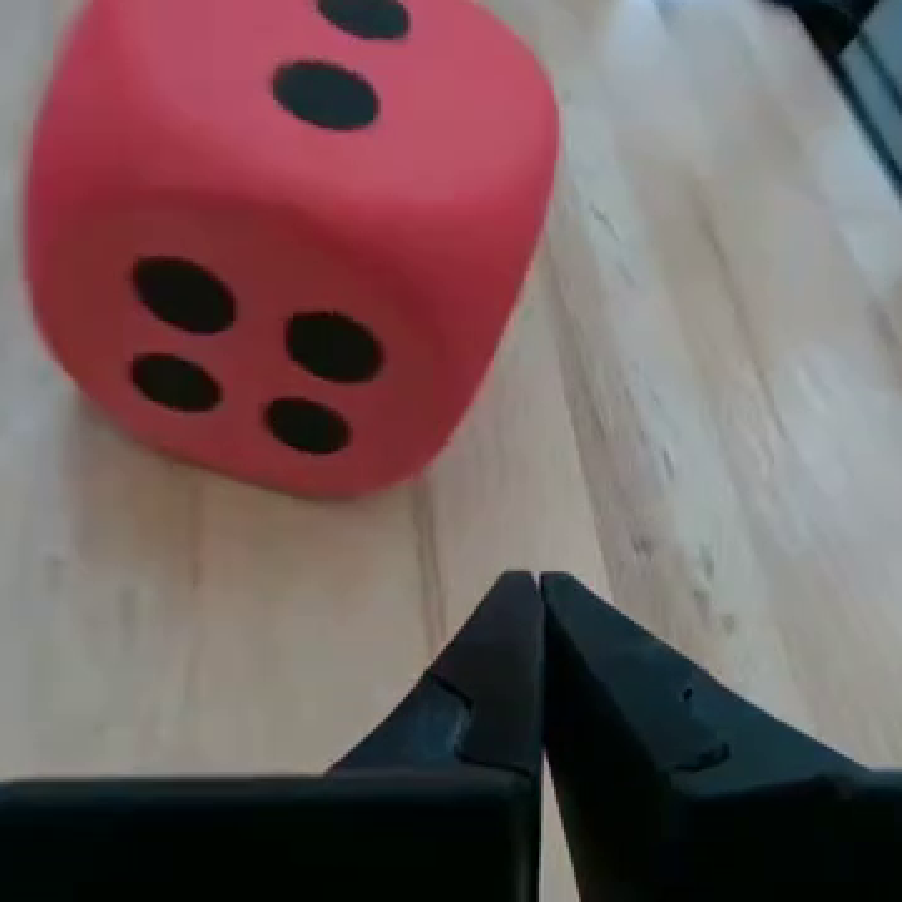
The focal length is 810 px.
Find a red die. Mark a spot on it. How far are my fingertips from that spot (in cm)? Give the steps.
Where the fingertips would meet: at (535, 601), depth ≈ 11.0 cm
Red die: at (294, 149), depth ≈ 11.6 cm
Ahead = object depth − fingertip depth = 11.6 − 11.0 = 0.6 cm
Right of the fingertips ≈ -3.4 cm
Down from the fingertips ≈ -6.3 cm
Distance = √(ahead² + right² + down²) = √(0.6² + (-3.4)² + (-6.3)²) = 7.2 cm
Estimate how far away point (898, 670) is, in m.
0.208
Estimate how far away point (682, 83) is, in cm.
32.9
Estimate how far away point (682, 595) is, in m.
0.199
